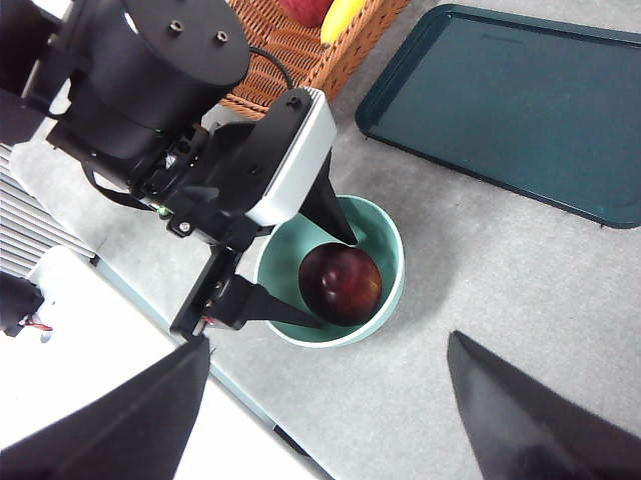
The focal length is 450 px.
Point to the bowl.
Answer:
(392, 265)

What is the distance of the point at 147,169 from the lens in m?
0.22

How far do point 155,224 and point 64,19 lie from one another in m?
0.35

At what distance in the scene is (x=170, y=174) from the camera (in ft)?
0.73

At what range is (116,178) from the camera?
0.721ft

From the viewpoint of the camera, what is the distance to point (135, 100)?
0.602 feet

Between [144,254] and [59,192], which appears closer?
[144,254]

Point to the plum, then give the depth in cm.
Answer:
(341,286), 31.1 cm

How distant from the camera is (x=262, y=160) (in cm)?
21.3

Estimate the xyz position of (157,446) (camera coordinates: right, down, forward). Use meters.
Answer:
(-0.035, 0.043, 0.093)

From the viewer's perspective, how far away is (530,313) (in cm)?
31.5

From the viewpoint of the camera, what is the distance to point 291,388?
36.1 cm

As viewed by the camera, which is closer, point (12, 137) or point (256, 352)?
point (12, 137)

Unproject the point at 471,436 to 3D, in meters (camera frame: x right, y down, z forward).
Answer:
(0.034, 0.047, 0.107)

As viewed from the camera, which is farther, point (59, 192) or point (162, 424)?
point (59, 192)

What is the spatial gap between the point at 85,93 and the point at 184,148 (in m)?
0.05

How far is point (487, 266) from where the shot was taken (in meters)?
0.34

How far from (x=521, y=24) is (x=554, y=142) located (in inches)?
5.22

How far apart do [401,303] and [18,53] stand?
0.921 feet
